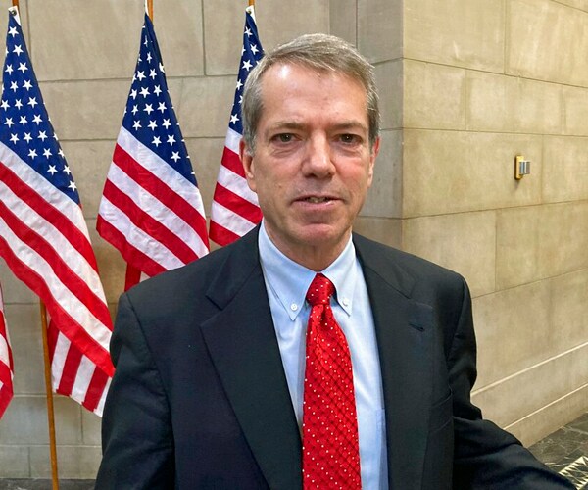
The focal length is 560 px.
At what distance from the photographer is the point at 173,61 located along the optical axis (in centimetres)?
374

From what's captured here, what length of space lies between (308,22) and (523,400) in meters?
3.29

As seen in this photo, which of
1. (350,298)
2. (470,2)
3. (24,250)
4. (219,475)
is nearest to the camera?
(219,475)

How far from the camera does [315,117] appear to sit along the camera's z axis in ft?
4.34

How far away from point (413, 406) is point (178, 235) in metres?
2.04

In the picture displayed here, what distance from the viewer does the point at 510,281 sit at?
427cm

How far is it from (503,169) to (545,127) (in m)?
0.65

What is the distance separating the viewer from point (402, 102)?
3.39 m

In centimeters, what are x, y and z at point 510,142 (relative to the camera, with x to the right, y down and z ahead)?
(158, -75, 412)

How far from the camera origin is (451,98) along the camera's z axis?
367 centimetres

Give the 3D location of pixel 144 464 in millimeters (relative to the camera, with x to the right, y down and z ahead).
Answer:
(-332, 486, 1252)

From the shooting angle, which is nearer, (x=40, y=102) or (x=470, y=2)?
(x=40, y=102)

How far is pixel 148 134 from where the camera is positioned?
3.16 meters

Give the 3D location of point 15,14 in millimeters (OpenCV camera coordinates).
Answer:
(-1524, -1262, 3082)

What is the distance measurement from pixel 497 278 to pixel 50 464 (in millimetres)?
3464

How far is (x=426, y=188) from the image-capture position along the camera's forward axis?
358 centimetres

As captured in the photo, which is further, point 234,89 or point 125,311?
point 234,89

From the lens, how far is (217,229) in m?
3.31

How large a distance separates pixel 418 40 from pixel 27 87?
2274mm

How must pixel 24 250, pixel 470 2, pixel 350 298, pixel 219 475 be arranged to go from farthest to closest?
pixel 470 2, pixel 24 250, pixel 350 298, pixel 219 475

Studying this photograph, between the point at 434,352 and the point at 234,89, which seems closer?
the point at 434,352

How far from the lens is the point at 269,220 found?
146 cm

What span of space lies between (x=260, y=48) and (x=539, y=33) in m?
2.29
